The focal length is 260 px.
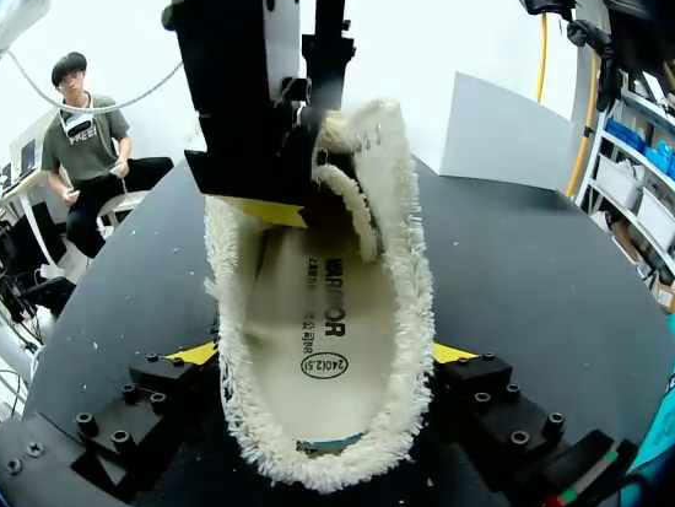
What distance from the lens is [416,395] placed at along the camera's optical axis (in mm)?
73

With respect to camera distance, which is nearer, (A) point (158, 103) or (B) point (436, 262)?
(B) point (436, 262)

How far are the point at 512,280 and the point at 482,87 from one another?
0.783 ft

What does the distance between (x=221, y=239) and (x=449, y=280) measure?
0.460 ft

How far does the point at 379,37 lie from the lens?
0.878m

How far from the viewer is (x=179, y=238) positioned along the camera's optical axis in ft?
0.592

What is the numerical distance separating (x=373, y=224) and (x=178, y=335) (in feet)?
0.383

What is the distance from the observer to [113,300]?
0.125 m

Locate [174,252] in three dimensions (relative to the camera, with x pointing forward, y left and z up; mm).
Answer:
(167, 121, 1)

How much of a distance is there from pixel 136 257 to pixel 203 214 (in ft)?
0.239

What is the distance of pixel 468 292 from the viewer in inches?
6.01

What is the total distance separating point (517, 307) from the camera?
0.143 meters

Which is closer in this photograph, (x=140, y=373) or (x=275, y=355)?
(x=140, y=373)

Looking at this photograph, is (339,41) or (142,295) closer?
(339,41)

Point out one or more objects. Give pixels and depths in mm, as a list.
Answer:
- shoe (324, 312): 113 mm

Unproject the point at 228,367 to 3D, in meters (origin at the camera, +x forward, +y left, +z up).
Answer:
(0.073, 0.035, -0.037)

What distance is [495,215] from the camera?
0.240 meters

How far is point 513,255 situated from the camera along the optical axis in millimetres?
187
